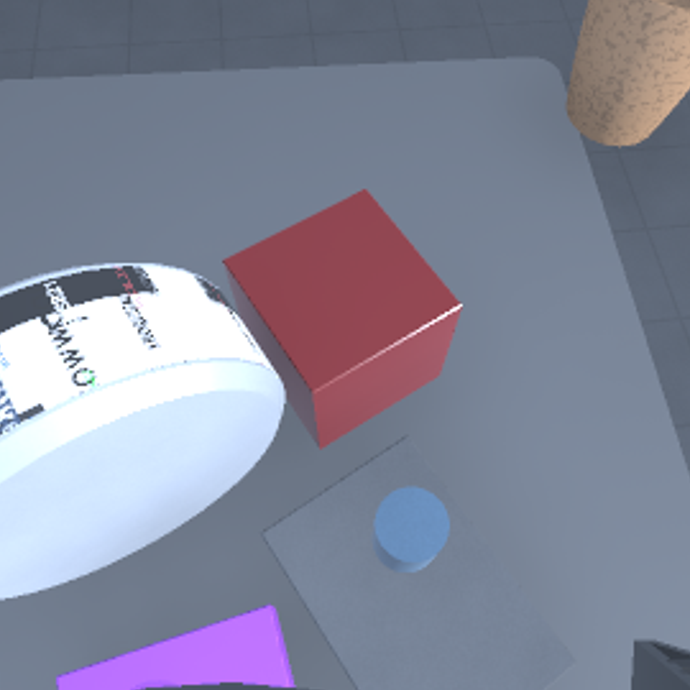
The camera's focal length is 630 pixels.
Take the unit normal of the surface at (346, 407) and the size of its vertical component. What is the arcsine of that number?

approximately 0°

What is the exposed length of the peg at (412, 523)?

approximately 1.9 cm

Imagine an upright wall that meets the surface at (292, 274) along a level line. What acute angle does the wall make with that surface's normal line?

approximately 0°

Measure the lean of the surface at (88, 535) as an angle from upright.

approximately 0°

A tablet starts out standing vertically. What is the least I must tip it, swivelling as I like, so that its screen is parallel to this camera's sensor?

approximately 63°

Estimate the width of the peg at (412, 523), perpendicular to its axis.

approximately 1.7 cm

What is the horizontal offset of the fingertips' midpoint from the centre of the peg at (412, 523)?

approximately 3.7 cm

